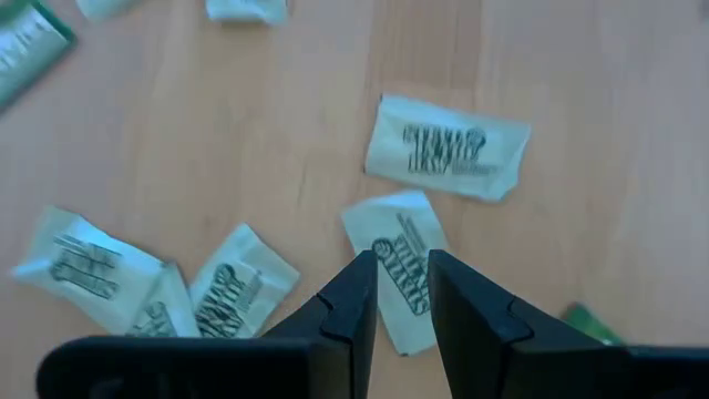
30 centimeters: is the point at (676, 165) farther than that from the camera? Yes or no? Answer: no
What is the direct line distance between the point at (493, 96) and the point at (114, 109)? Answer: Roughly 16.7 centimeters.
How far is the point at (114, 109) from me, looking through this camera? Answer: Somewhere near 16.0 centimeters.
What's the camera depth reading for the point at (230, 287)? Answer: The depth is 14.5 centimeters.
Depth estimate for the point at (493, 96), please. Answer: 15.0 centimeters.
How far off is the point at (53, 18) from whoever took this picture? Answer: I'd estimate 16.8 centimeters.
What distance separates the point at (11, 135) from the camera? Answer: It's 16.1 centimeters away.
What distance is the point at (229, 95) from the camera at? Answer: Roughly 15.8 centimeters.
